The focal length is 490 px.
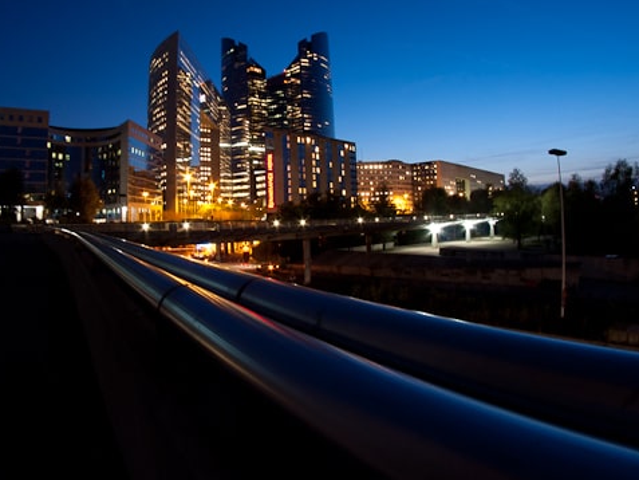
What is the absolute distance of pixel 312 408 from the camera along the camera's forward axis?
3.09 ft

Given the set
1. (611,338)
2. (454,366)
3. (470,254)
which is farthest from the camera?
(470,254)

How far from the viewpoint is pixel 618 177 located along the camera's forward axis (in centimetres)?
6451

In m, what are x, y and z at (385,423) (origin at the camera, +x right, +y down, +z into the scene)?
(0.11, 0.30, 0.78)

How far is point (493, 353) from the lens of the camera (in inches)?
45.3

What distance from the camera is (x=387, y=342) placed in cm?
148

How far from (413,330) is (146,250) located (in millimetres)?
4469

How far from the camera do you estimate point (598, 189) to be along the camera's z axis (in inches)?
2572

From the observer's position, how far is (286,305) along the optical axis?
212cm

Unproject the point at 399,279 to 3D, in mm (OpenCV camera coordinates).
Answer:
(8408, 4142, 50457)

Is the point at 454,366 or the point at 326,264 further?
the point at 326,264

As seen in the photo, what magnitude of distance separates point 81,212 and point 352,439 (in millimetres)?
89921

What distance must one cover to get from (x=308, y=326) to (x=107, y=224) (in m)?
49.1

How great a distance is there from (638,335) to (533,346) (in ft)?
82.9

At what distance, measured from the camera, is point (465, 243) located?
7747 centimetres

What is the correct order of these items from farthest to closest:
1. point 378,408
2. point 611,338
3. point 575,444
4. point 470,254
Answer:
point 470,254, point 611,338, point 378,408, point 575,444

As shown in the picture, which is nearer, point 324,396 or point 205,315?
point 324,396

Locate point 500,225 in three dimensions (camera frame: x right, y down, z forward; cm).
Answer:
(2648, -205, 7000)

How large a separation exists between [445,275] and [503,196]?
23.3m

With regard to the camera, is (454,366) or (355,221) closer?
(454,366)

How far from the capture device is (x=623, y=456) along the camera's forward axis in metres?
0.56

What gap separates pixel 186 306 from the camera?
1.95 meters

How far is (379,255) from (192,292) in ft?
180
